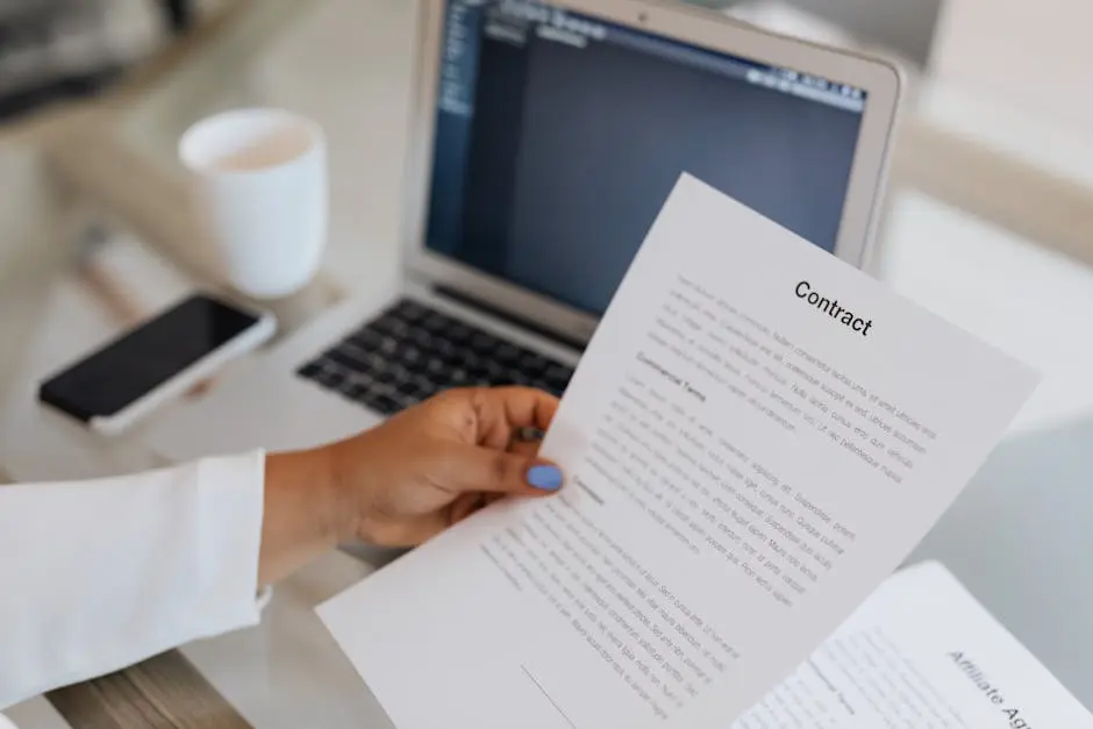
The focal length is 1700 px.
**Which has the larger distance to the camera, pixel (726, 559) or the smartphone?**
the smartphone

**what depth is the white coffee mug at**
912 millimeters

**Not the pixel distance, the real one: how far is the smartphone at pixel (155, 362) from pixel (642, 567)?**
329 millimeters

**Find the real distance, not the image one, between pixel (558, 194) and the white coffee mug at pixel (261, 195).**
164 millimeters

**Tell me how far it is between pixel (726, 559) and pixel (865, 336).**
105 millimeters

**camera to pixel (865, 336) longer than camera to pixel (558, 194)? (Y/N)**
N

**please estimate depth for pixel (642, 567)**
697 millimeters

